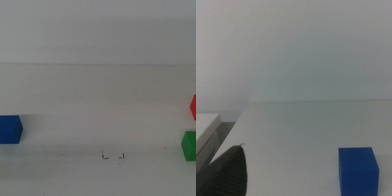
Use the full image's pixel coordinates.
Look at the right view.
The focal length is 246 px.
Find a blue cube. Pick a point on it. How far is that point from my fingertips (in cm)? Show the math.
Where the fingertips would meet: pixel (320, 162), depth ≈ 11.9 cm
Blue cube: pixel (358, 170), depth ≈ 31.6 cm
Ahead = object depth - fingertip depth = 31.6 - 11.9 = 19.7 cm
Right of the fingertips ≈ 5.4 cm
Down from the fingertips ≈ 6.1 cm
Total distance = sqrt(ahead^2 + right^2 + down^2) = sqrt(19.7^2 + 5.4^2 + 6.1^2) = 21.3 cm
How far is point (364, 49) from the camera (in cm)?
58.7
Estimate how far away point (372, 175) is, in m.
0.32
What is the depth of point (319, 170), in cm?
40.3
